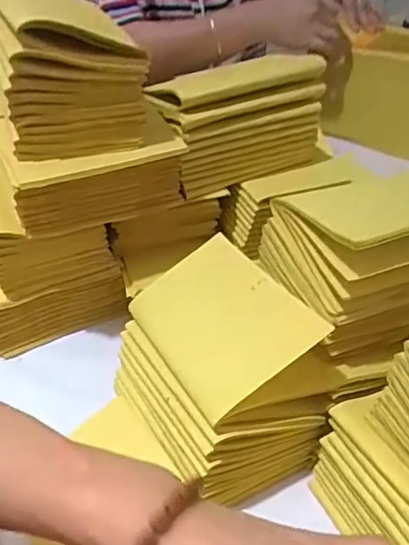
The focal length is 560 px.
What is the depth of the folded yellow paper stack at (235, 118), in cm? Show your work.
Edges: (161, 115), (325, 61)
True size ≈ 17.6 cm
Apparent size = √((325 - 161)² + (115 - 61)²) = 173 px
Distance = focal length × true size / apparent size = 560 × 17.6 / 173 = 57.0 cm
